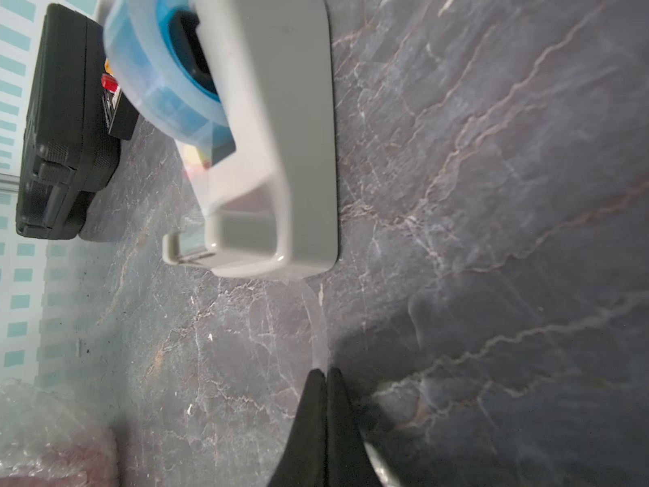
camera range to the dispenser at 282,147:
0.090m
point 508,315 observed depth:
0.071m
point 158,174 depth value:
0.242m
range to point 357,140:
0.105m
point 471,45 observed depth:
0.081m
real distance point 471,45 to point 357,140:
0.044m
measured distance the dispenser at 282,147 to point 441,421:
0.092m
